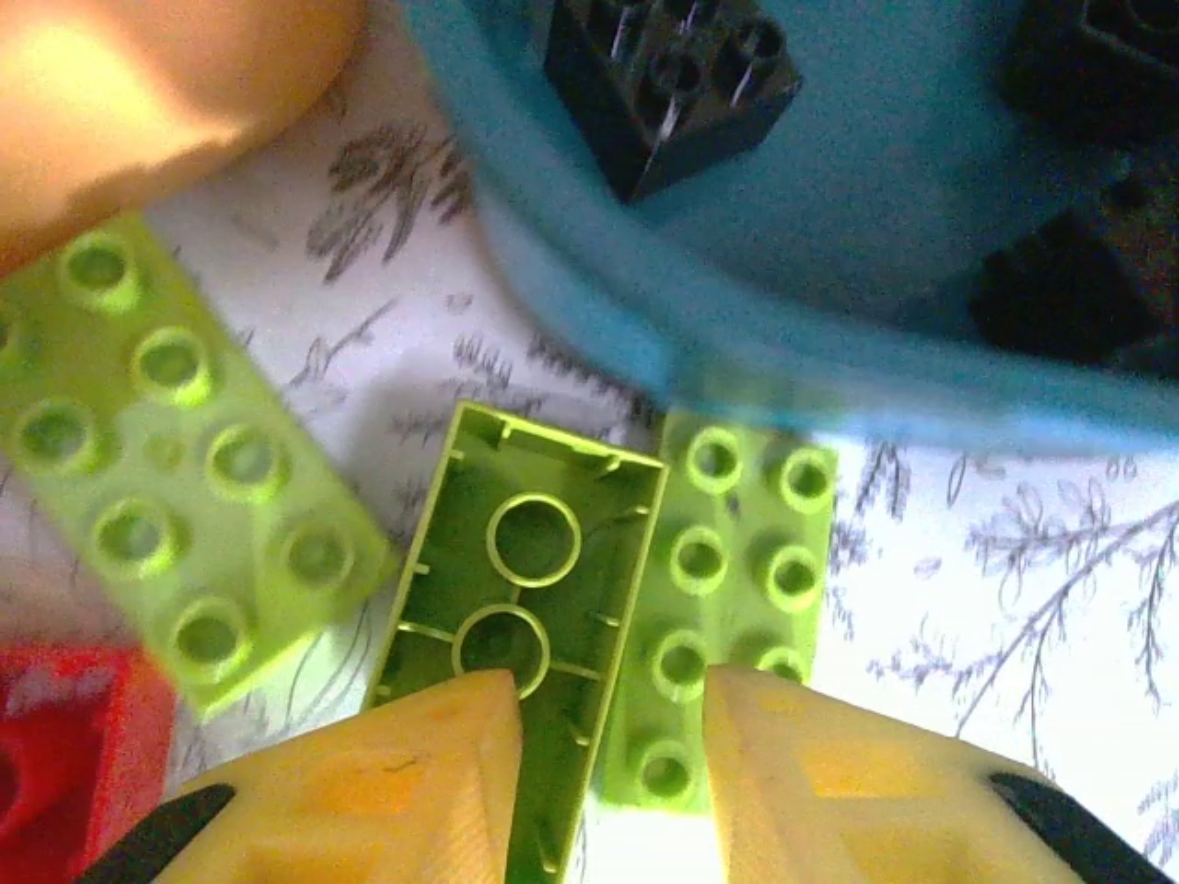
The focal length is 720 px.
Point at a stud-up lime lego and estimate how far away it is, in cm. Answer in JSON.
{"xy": [747, 555], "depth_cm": 11.5}
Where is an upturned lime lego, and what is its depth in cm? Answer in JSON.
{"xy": [518, 555], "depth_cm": 11.3}
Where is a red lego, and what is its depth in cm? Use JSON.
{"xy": [56, 739], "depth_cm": 8.8}
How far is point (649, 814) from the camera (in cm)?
11.7
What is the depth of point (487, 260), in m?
0.127
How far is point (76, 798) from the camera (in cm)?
8.8
